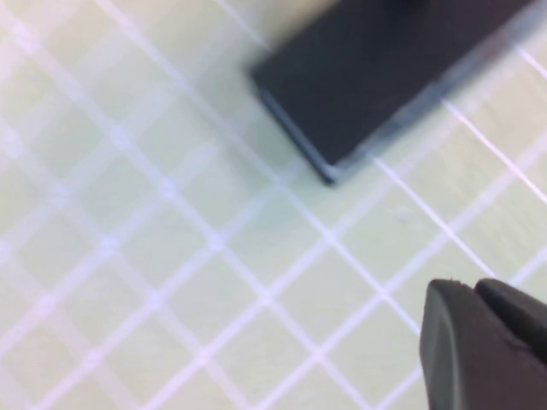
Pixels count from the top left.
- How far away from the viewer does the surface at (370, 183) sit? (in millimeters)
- 278mm from the camera.
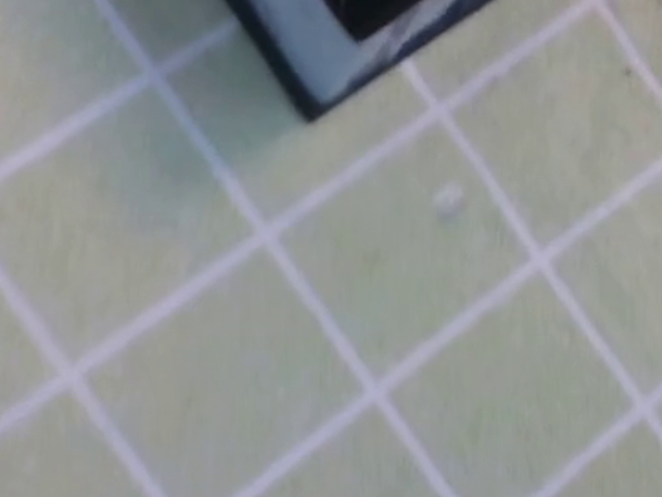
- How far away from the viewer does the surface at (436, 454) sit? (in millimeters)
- 229mm from the camera.
